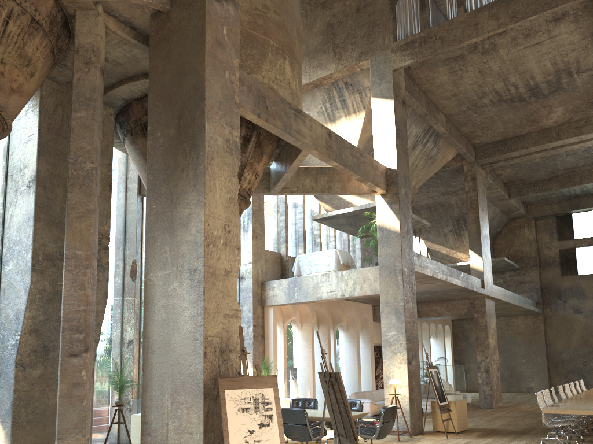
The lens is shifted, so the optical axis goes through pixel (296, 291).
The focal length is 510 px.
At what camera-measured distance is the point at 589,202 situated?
79.9ft

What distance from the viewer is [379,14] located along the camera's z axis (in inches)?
510

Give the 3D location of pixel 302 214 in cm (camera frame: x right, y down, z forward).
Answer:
(20, -251, 1677)

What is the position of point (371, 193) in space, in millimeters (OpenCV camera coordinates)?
(1806, -2348, 12256)

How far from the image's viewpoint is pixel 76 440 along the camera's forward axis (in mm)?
5932

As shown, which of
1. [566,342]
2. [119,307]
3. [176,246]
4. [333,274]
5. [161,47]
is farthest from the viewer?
[119,307]

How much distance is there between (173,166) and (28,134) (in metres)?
3.55

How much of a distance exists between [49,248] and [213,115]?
3704 mm

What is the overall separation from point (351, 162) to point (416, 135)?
21.0ft

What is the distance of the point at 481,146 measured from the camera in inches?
726

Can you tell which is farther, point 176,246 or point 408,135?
point 408,135

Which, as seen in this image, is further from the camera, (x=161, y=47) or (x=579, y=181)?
(x=579, y=181)

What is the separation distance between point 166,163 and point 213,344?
94.8 inches

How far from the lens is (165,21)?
6.77 meters

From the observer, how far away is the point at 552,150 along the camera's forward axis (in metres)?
17.7

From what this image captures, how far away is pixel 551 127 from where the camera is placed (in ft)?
56.1

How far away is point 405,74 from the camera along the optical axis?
13.7m

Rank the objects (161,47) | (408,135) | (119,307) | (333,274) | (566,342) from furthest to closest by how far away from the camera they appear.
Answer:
(119,307)
(566,342)
(408,135)
(333,274)
(161,47)

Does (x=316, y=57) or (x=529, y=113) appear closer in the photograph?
(x=316, y=57)

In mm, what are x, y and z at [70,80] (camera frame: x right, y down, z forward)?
(-3702, -3454, 8332)

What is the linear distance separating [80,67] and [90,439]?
4.72 metres

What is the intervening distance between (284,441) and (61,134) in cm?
630

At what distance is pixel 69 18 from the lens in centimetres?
685
